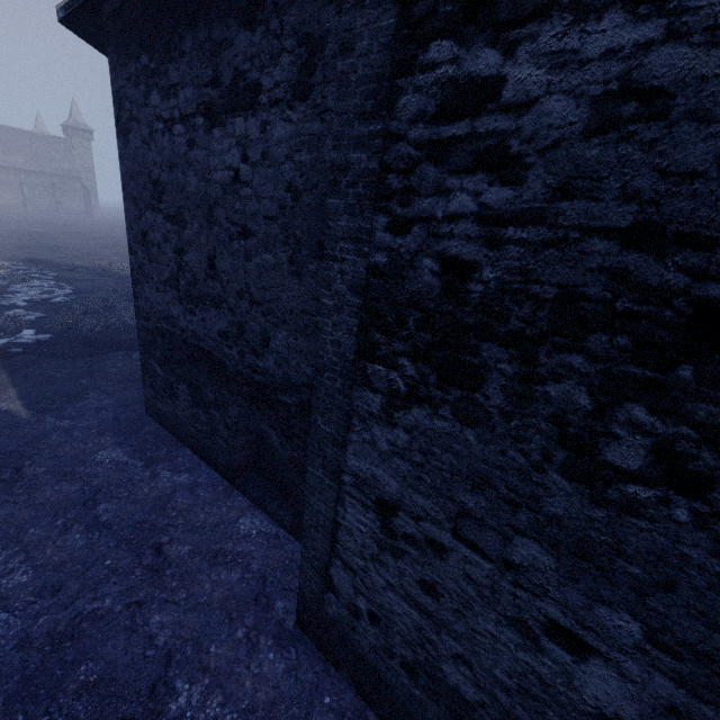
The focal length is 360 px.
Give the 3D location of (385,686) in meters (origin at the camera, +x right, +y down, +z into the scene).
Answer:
(0.24, 3.13, 3.45)

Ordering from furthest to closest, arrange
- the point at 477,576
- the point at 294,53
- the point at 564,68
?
the point at 294,53, the point at 477,576, the point at 564,68

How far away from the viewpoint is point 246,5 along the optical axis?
12.2 ft

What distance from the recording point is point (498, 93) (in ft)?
6.04

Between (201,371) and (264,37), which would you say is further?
(201,371)

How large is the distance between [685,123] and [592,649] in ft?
8.89

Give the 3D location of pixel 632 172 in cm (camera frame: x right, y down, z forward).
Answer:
(119, -82, 157)

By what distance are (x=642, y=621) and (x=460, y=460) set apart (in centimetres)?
119

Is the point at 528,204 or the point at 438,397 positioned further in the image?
the point at 438,397

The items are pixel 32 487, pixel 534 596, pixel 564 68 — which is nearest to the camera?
pixel 564 68

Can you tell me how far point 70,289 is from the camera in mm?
17562

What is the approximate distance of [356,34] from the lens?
90.2 inches

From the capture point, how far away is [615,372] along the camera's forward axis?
1.75 metres

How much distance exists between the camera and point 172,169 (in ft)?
17.5

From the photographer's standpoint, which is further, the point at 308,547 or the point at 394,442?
the point at 308,547

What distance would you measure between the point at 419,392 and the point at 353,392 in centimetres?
62

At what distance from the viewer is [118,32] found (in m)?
5.55

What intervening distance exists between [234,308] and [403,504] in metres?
3.59

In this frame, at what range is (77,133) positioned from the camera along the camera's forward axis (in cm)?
6650

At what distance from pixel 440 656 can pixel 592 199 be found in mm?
3387

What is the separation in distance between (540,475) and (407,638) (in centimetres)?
211

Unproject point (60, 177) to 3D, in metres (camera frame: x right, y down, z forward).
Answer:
(-54.34, -33.13, 65.25)

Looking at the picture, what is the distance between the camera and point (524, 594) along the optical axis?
2303mm
